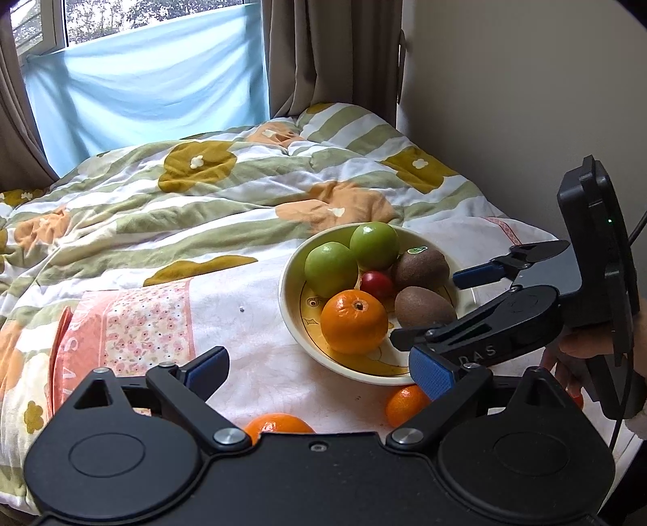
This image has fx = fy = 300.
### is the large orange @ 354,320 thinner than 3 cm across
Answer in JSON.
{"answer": false}

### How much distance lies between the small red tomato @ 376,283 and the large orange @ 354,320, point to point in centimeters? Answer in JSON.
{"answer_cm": 6.7}

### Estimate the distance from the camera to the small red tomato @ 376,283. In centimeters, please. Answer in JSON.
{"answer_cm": 29.4}

